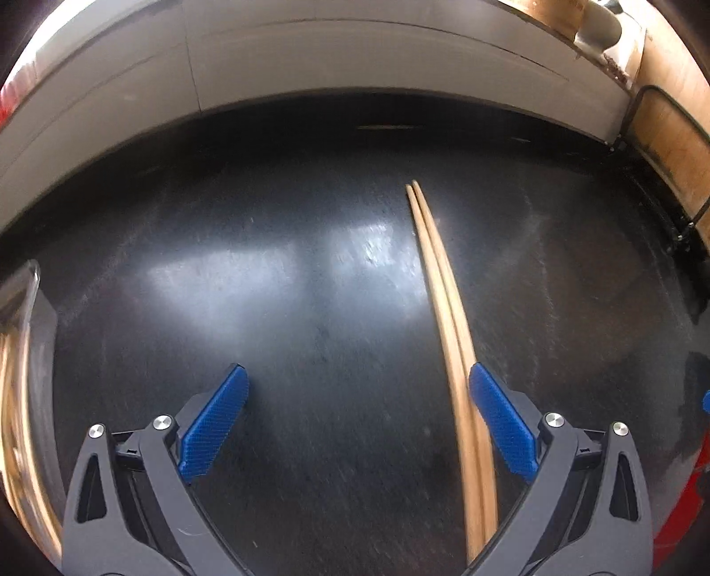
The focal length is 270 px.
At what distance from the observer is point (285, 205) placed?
173 mm

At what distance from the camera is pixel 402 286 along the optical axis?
0.145 m

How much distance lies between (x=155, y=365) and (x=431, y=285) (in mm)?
157

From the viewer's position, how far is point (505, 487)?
0.091 meters

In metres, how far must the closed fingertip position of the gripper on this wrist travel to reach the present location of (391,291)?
0.040

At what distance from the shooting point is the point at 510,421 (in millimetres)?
73

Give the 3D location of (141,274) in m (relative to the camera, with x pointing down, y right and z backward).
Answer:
(-0.009, -0.140, -0.139)

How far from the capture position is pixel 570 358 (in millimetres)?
126

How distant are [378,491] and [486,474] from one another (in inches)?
1.99

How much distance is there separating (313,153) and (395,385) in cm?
18.9

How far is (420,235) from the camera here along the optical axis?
164 millimetres

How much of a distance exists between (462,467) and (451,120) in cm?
31.1

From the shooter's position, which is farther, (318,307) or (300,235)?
(300,235)

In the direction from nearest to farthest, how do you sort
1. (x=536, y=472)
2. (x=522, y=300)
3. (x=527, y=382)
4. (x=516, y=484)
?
(x=536, y=472) → (x=516, y=484) → (x=527, y=382) → (x=522, y=300)

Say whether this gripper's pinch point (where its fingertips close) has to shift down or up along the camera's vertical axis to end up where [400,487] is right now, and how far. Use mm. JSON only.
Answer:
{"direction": "down", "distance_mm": 51}

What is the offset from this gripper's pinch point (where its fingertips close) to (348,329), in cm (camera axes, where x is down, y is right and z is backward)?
(-1.5, -0.3, -0.1)

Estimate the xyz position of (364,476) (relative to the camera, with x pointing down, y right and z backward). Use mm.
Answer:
(81, 4, -96)

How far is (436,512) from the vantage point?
86 millimetres

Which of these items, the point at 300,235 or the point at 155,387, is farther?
the point at 300,235

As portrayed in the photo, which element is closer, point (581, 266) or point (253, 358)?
point (253, 358)

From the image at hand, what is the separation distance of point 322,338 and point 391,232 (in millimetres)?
78

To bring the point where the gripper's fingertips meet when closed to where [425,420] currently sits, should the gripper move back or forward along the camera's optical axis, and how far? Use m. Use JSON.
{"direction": "back", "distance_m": 0.021}

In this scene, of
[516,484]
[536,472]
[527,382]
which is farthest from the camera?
[527,382]

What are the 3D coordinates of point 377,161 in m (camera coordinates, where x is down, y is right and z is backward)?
(-0.103, 0.019, -0.206)

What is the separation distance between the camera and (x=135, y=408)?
9.7 centimetres

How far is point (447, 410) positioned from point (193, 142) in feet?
0.956

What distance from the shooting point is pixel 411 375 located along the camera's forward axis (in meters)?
0.121
